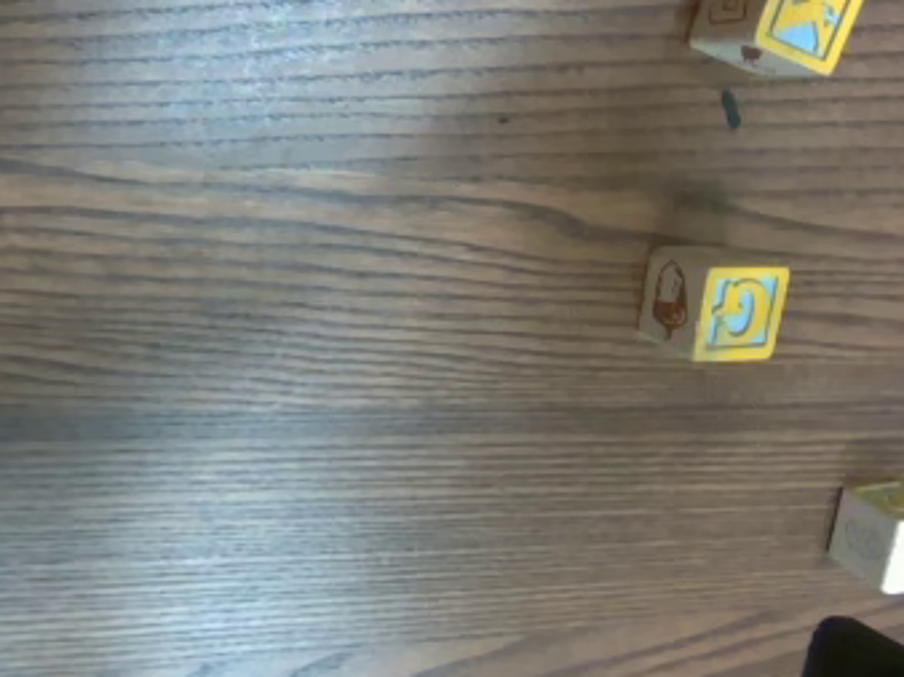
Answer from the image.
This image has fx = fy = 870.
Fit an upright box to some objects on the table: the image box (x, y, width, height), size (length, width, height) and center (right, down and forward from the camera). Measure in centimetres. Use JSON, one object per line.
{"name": "wooden alphabet block", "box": [639, 246, 150, 118], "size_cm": [3.2, 2.9, 3.1], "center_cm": [8.1, -1.3, 29.1]}

